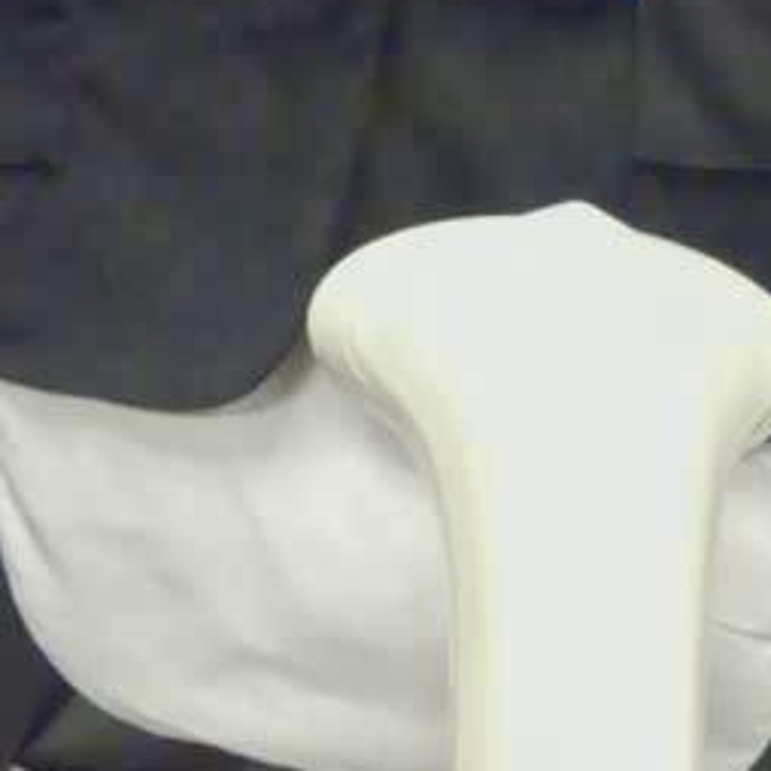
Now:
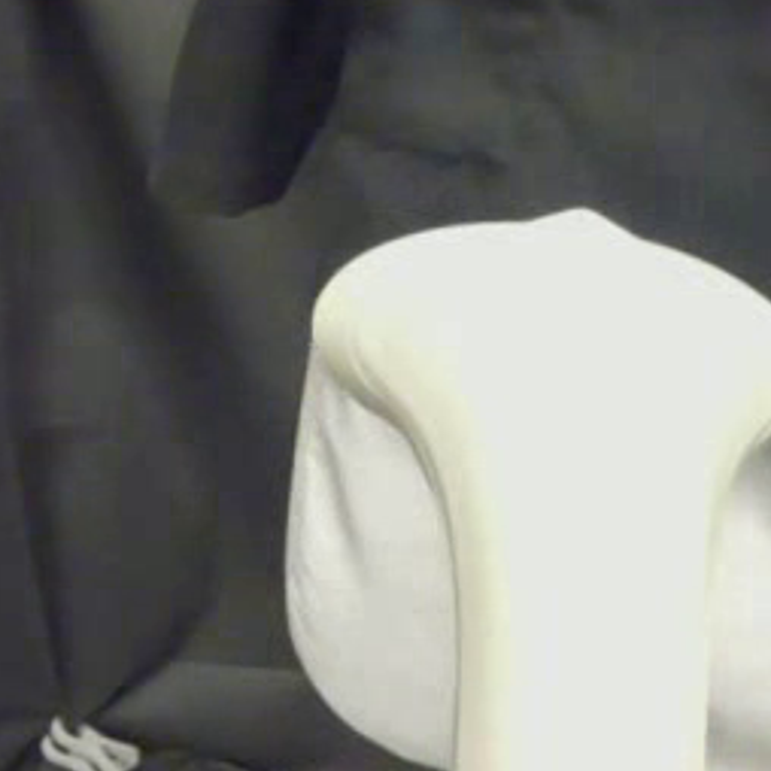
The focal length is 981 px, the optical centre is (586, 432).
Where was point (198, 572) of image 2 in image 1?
hidden
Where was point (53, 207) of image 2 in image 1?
out of view
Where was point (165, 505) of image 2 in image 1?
hidden
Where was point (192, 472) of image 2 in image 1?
hidden
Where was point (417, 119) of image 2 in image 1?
out of view
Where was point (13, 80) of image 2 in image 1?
out of view
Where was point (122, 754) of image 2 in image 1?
out of view
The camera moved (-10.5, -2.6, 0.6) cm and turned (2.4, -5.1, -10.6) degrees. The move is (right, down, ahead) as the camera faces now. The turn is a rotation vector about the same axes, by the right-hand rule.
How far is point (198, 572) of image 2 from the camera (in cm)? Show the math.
In image 1: hidden, so can't triangulate
Depth by eye ~ 120.4 cm
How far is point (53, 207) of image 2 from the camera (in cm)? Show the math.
In image 1: out of view, so can't triangulate
Depth by eye ~ 81.8 cm
